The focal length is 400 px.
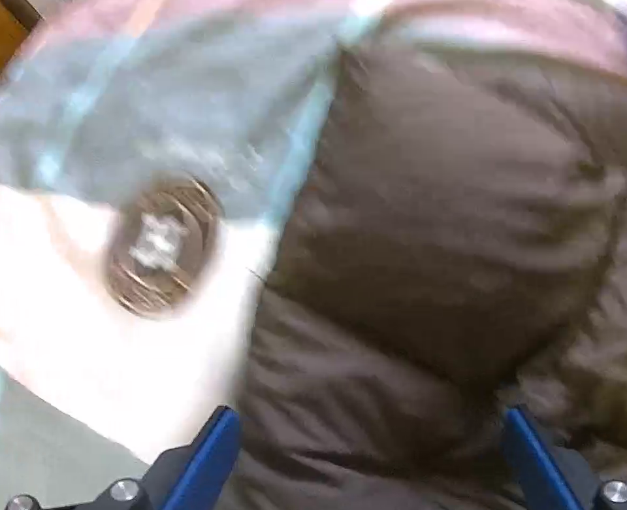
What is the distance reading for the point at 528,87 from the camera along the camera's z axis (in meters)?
0.16

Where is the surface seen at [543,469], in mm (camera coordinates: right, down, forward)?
(49, 46, 68)

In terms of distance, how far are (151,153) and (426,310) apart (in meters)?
0.21

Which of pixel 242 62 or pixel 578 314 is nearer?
pixel 578 314

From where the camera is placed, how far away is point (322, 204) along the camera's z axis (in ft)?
0.53

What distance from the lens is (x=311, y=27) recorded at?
21.7cm

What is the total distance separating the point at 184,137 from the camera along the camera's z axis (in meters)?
0.26

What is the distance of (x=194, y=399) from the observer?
0.20 m

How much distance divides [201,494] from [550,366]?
139 mm

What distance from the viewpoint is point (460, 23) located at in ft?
0.65

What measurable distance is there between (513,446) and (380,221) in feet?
0.31

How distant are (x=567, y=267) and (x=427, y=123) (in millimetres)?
85

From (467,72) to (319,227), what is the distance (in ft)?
0.36

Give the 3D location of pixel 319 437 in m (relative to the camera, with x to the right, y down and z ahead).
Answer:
(0.001, 0.069, 0.143)

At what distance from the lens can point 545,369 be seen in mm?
140

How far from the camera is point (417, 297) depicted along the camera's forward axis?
14.7 cm

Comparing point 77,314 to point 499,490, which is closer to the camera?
point 499,490

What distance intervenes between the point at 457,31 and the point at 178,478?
0.24 meters

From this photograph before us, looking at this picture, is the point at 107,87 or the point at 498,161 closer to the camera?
the point at 498,161

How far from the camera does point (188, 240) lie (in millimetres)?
230

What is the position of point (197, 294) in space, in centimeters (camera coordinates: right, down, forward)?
(-6.5, 2.1, 21.6)
